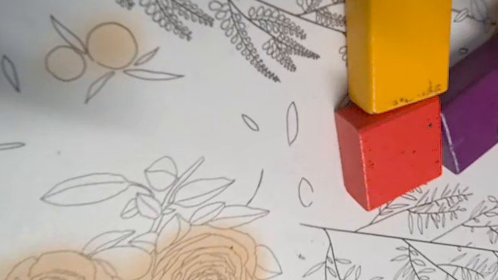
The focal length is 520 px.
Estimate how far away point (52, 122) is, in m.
0.125
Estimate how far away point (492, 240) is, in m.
0.230
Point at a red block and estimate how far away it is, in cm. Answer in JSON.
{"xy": [388, 148], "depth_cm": 16.0}
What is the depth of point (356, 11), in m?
0.145
